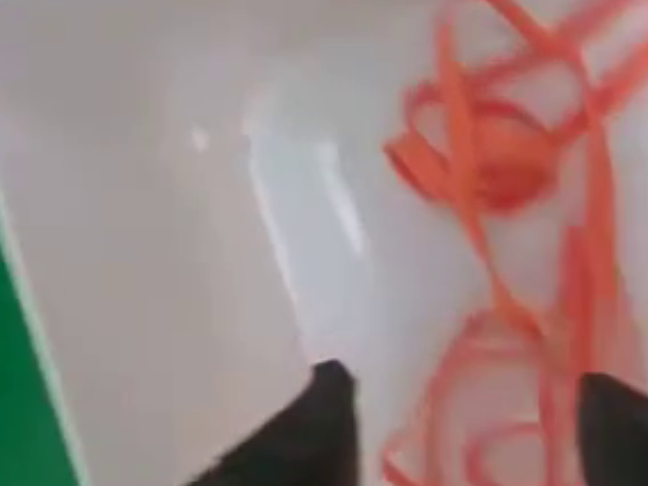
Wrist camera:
So which is further, the spot at pixel (33, 345) or the spot at pixel (598, 343)?
The spot at pixel (33, 345).

What is the depth value of the white basket near (96, 204)?
Approximately 14.9 centimetres.

At what distance from the camera does the spot at pixel (642, 258) appear?
Approximately 16.0 centimetres.

What's the straight distance from the white basket near (96, 204) over to the spot at pixel (642, 258)?
Approximately 11.7 centimetres.

At what distance from the camera does the spot at pixel (379, 471) appear?
Approximately 18.7 centimetres.

How far does the spot at pixel (46, 407) lie from the point of view of this shot?
Approximately 23.0 centimetres.

